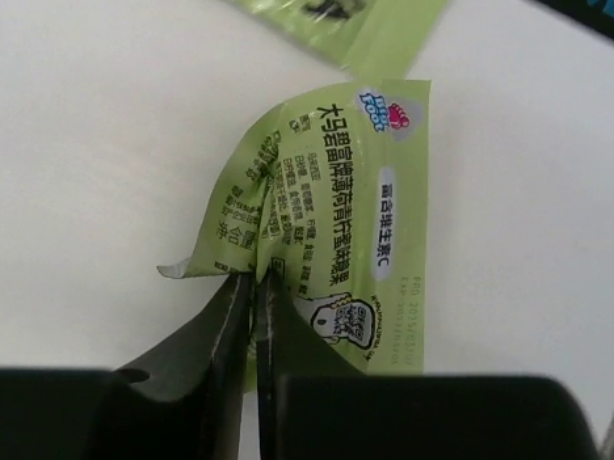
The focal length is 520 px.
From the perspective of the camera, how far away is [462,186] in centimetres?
17.1

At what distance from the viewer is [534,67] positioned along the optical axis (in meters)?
0.17

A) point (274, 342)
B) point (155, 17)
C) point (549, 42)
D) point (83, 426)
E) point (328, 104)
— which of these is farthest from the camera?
point (549, 42)

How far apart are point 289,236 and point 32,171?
8.2 centimetres

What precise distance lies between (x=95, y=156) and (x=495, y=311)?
0.452 ft

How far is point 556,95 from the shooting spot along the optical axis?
0.17 metres

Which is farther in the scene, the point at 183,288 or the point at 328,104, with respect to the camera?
the point at 183,288

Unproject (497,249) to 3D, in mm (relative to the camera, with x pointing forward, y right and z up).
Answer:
(174, 63, -7)

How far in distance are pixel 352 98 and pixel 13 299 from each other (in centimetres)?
11.5

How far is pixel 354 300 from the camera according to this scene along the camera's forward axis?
137mm

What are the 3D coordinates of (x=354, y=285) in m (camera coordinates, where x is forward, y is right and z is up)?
(0.137, 0.012, -0.015)

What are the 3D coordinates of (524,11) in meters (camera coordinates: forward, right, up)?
(0.172, 0.071, 0.072)

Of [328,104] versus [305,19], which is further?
[305,19]

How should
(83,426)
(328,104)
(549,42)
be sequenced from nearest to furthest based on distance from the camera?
(83,426), (328,104), (549,42)

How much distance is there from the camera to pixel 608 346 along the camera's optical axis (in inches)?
7.18

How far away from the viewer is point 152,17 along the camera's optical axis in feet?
0.50

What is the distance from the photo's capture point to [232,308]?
0.12 metres

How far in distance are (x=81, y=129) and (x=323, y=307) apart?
0.09 metres

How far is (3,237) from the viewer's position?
148 mm

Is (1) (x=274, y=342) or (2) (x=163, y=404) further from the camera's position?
(1) (x=274, y=342)

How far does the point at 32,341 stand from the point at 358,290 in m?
0.10

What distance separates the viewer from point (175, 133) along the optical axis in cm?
15.4

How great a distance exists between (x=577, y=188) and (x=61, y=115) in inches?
6.63
